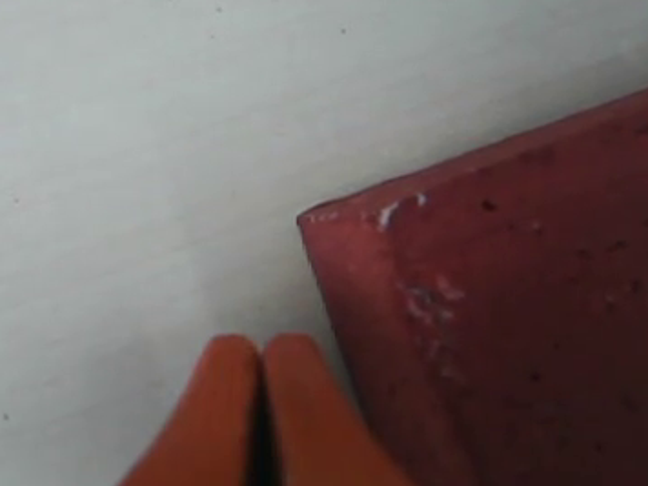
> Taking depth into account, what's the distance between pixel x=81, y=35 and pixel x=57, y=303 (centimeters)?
It's about 5 centimeters.
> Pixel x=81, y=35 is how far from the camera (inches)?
Around 6 inches.
